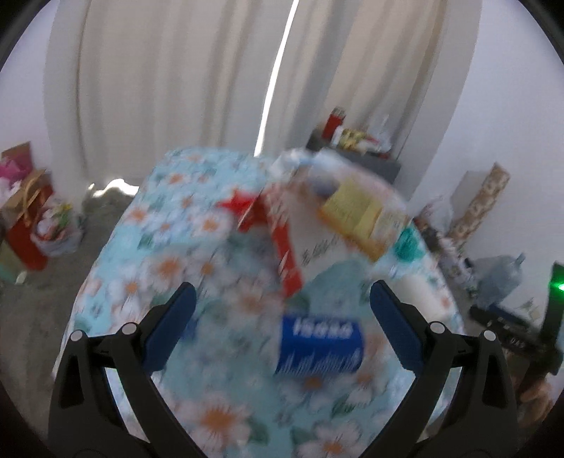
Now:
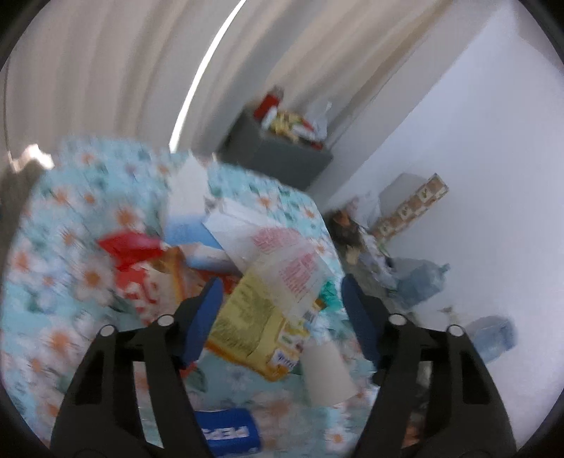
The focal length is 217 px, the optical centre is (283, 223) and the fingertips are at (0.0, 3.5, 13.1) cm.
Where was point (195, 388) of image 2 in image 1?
[299, 309]
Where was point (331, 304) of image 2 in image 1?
[416, 255]
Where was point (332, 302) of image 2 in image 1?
[417, 254]
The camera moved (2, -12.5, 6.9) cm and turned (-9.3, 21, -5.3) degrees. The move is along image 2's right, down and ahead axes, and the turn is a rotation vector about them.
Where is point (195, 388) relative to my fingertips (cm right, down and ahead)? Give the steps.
Same point in image 1: (299, 309)
Lens distortion: too large to triangulate
Estimated depth ≈ 17.4 cm
Right of the camera ≈ -9.8 cm
Down from the camera ≈ 18.4 cm
Offset = (right, down, depth) − fingertips = (-9.8, 18.4, 17.4) − (0.0, 3.5, 13.1) = (-9.8, 14.9, 4.3) cm
Would closing now pinch that exact spot? no
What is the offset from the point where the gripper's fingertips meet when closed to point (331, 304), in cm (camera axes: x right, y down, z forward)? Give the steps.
Same point in image 1: (416, 255)
Lens distortion: noticeable, but triangulation still works here
Without the rotation = (416, 255) rotated by (9.3, -21, 5.3) degrees = (321, 224)
Parallax in y = 224 − 304 = -80 px
Pixels from centre = 224 − 223 = 1 px
Depth = (focal length × move down − pixels from centre × move ahead) / parallax = (217 × (-12.5) − 1 × 6.9) / (-80) = (-2712.5 − 6.9) / (-80) = -2719.4 / (-80) = 34.0 cm
Right of the camera ≈ 8.1 cm
Down from the camera ≈ 13.6 cm
Offset = (right, down, depth) − fingertips = (8.1, 13.6, 34.0) − (0.0, 3.5, 13.1) = (8.1, 10.1, 20.9) cm
Would closing now pinch that exact spot? no
